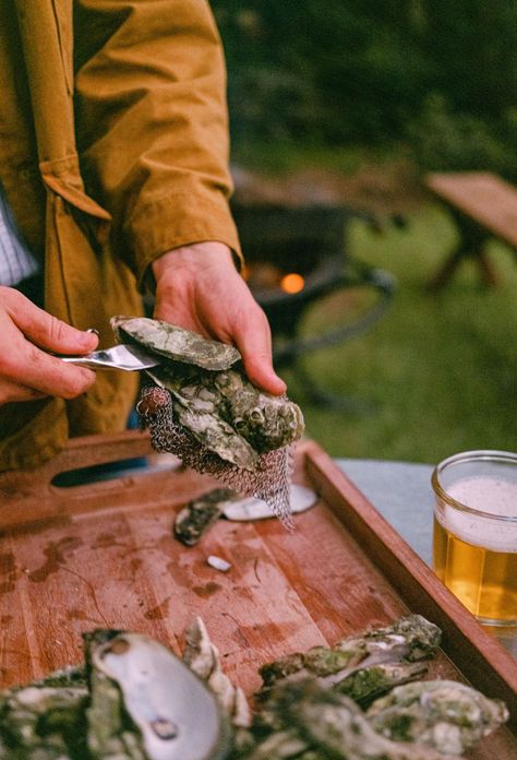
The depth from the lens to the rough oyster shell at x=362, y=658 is 0.846 meters.
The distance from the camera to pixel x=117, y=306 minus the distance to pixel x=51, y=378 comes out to 0.261 meters.
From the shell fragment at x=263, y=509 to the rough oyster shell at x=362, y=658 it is 0.213 meters.
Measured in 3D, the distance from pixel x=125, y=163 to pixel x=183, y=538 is 0.341 meters.
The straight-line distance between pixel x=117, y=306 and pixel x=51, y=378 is 0.270 meters.
